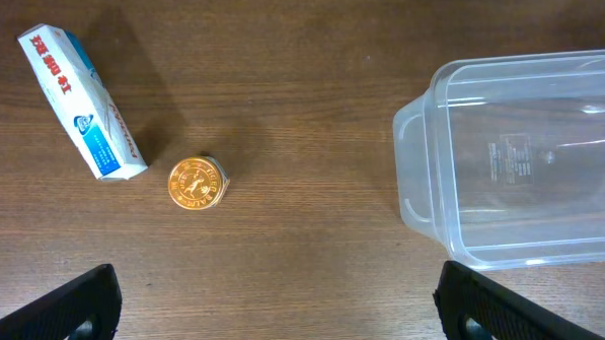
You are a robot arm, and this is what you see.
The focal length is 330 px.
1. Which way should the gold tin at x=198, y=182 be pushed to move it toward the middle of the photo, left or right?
Right
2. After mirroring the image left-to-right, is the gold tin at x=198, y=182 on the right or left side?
Right
